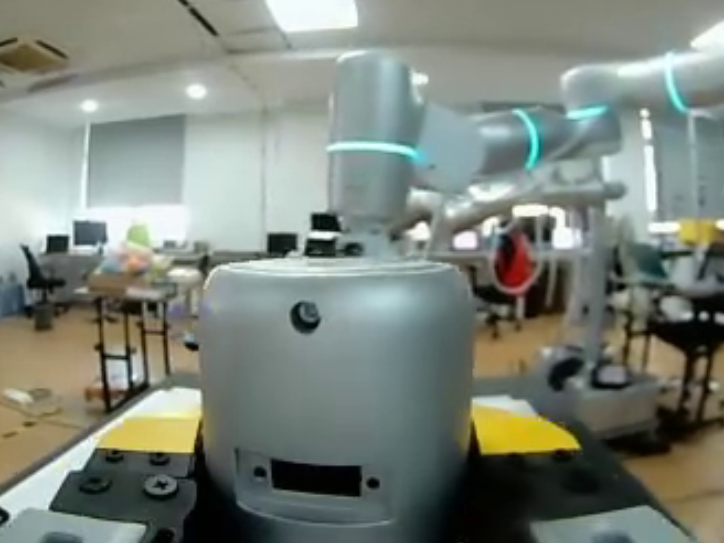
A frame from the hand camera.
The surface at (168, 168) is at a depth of 503.0 centimeters.
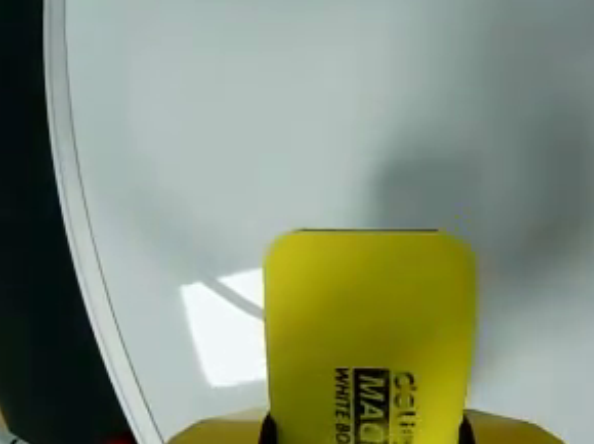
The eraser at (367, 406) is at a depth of 8.6 centimeters.
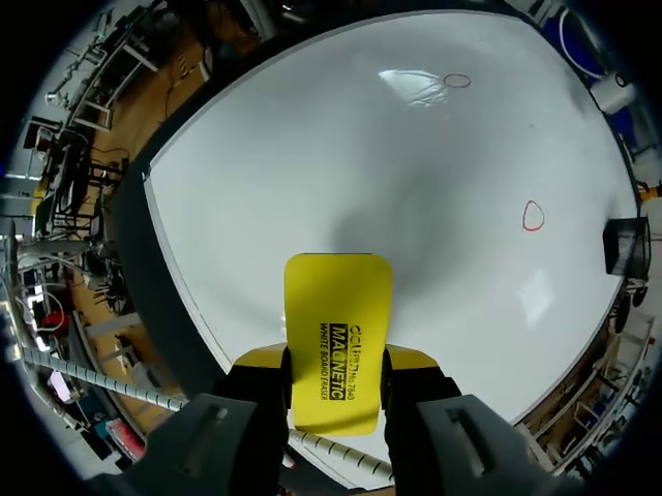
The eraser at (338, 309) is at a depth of 9.0 centimeters.
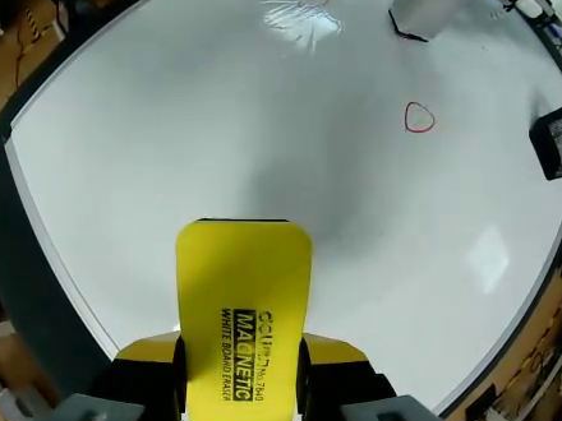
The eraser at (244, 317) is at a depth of 9.0 centimeters.
